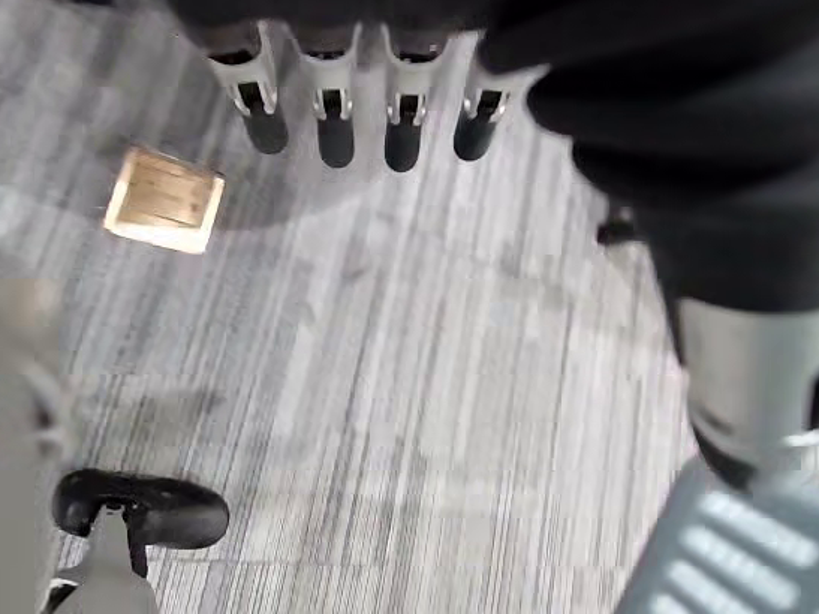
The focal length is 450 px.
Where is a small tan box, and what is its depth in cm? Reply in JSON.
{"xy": [163, 199], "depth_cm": 58.5}
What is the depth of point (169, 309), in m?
0.574
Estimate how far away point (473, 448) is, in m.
0.736
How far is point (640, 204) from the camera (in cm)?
7.0
